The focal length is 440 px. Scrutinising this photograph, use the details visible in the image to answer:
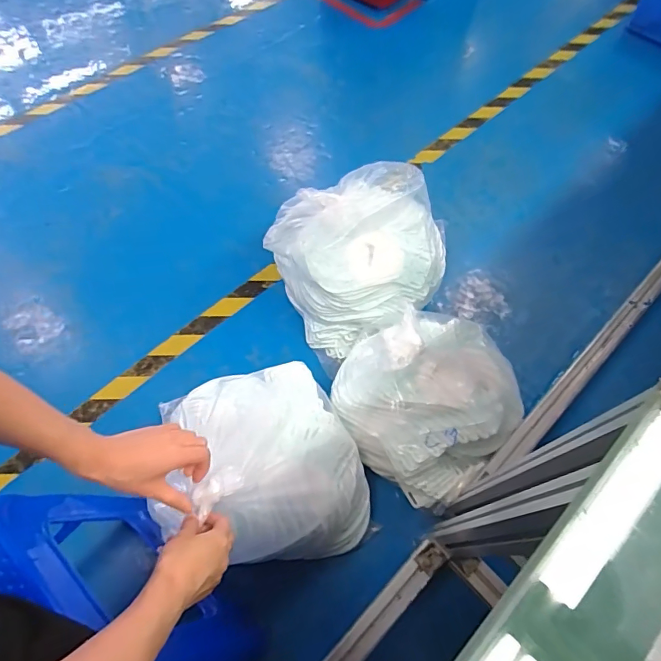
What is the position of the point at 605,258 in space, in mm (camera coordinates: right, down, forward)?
(774, -202, 1244)

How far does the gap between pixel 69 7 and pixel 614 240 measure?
87.90 inches

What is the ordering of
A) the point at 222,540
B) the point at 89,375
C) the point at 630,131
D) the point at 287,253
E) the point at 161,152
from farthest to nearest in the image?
the point at 630,131
the point at 161,152
the point at 89,375
the point at 287,253
the point at 222,540

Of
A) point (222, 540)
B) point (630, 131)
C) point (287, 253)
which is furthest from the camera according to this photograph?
point (630, 131)

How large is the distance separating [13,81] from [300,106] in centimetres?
103.9

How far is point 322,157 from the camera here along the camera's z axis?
1321 millimetres

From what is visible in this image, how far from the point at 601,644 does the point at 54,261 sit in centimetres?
144.3

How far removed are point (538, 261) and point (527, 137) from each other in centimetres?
46.9

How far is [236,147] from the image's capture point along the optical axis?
136.3cm

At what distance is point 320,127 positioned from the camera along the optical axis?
139.0 cm

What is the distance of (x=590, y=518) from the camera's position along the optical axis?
884 mm

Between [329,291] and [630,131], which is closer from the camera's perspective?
[329,291]

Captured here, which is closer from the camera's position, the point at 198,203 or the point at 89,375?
the point at 89,375

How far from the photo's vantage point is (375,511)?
874mm

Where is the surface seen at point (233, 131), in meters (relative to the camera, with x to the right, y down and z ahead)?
(-0.310, -0.633, 1.407)

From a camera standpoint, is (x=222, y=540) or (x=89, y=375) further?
(x=89, y=375)

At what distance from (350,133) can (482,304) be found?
71.2 cm

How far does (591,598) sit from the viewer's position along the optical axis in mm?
823

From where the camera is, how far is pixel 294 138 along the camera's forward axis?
4.429 feet

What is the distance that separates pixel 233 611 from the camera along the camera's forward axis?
2.309ft

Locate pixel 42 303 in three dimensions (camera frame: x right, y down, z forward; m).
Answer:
(-0.717, -0.068, 1.102)

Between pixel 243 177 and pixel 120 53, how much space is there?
871mm

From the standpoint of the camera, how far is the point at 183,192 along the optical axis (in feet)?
4.282
